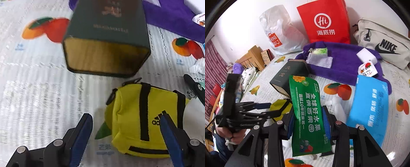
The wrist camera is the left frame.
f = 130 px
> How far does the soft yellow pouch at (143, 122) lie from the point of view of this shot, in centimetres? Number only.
12.0
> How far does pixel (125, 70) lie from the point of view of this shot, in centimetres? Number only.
14.6
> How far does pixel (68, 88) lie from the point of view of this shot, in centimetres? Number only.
14.9
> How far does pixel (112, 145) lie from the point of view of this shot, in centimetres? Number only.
12.9
